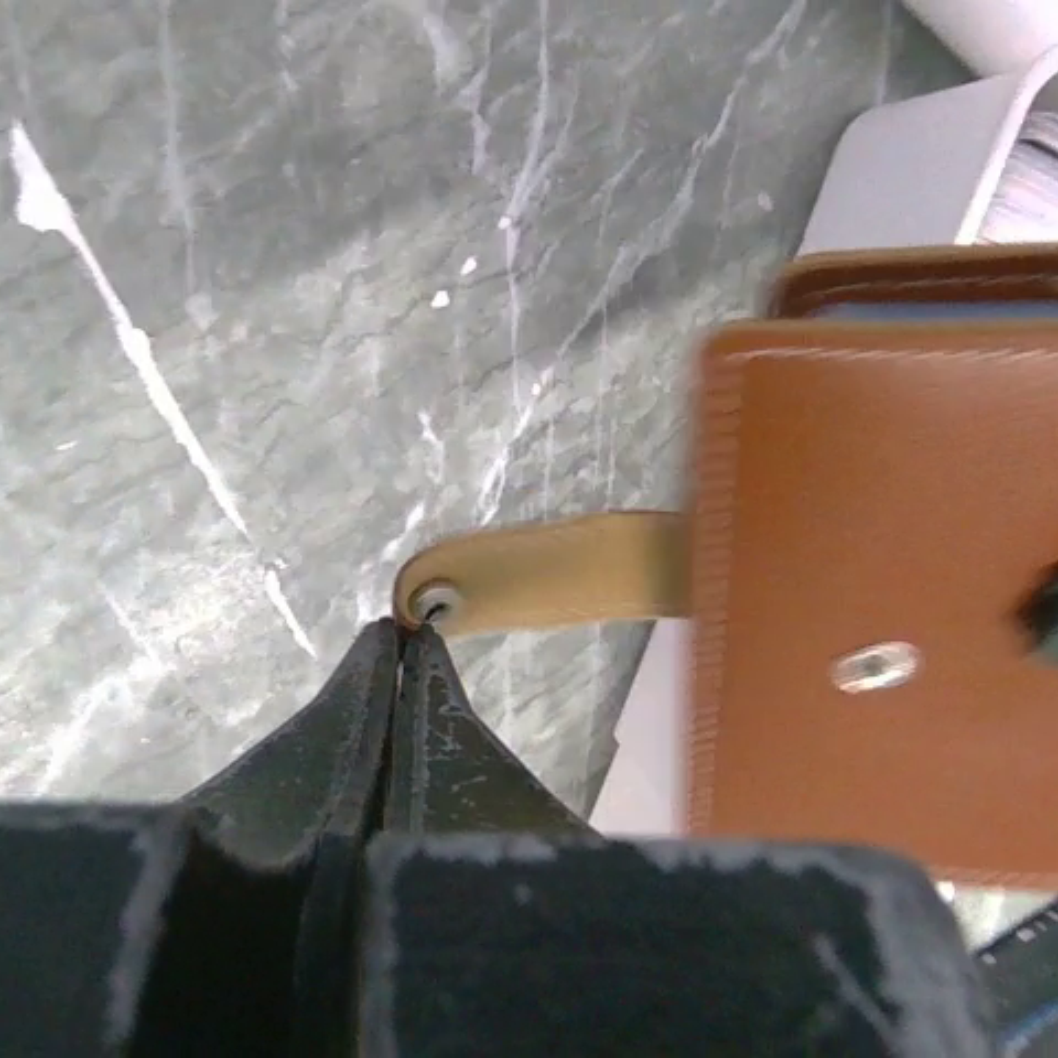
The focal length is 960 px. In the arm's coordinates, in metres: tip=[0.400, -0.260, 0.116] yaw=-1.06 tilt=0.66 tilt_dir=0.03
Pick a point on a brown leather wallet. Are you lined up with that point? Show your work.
Brown leather wallet: at (1037, 406)
Going straight down, the gripper lands at: (290, 489)
Error right in the image ≈ 0.048 m
Error up in the image ≈ 0.047 m
Image right, in the arm's axes = (cos(yaw), sin(yaw)) = (cos(-1.06), sin(-1.06)) = (0.489, -0.872)
Image up, in the arm's axes = (-sin(yaw), cos(yaw)) = (0.872, 0.489)
Move = error right · image right + error up · image up = 0.048 · (0.489, -0.872) + 0.047 · (0.872, 0.489) = (0.064, -0.019) m
New position = tip + move = (0.400, -0.260) + (0.064, -0.019) = (0.464, -0.279) m
Distance to move = √(0.064² + (-0.019)²) = 0.067 m
Lined up (within 0.02 m)? 0.067 ≥ 0.02, so no
